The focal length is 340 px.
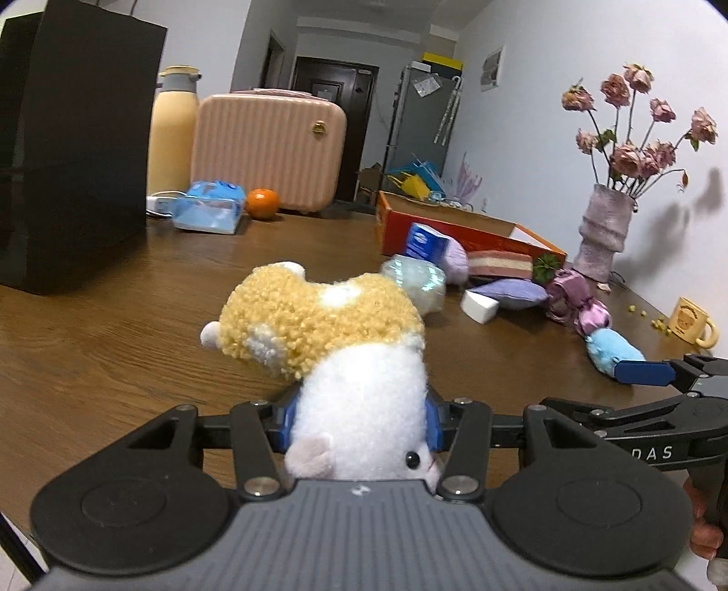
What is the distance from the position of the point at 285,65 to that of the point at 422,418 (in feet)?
15.800

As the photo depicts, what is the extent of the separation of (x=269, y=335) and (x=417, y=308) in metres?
0.202

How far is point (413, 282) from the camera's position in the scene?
12.32 inches

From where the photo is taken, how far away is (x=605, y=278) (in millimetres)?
715

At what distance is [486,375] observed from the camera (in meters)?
0.275

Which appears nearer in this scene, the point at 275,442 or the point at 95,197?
the point at 275,442

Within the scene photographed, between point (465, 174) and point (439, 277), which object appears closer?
point (439, 277)

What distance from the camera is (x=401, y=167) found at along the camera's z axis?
3005 millimetres

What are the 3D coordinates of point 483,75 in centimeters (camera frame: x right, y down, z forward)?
(92.2, -173.5, 203.5)

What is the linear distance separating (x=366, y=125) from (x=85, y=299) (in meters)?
4.876

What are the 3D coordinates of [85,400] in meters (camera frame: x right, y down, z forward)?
(-0.176, 0.062, 0.157)

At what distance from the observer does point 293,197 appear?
638 mm

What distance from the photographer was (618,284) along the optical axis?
0.743 m

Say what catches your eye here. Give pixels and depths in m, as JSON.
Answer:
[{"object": "wooden bench", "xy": [114, 346], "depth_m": 0.210}, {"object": "plush hamster", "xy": [337, 346], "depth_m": 0.132}]

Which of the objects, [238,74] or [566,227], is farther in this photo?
[238,74]

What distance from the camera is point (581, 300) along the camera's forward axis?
0.382m

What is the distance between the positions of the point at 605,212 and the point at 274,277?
2.723 feet

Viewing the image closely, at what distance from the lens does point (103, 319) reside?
234mm
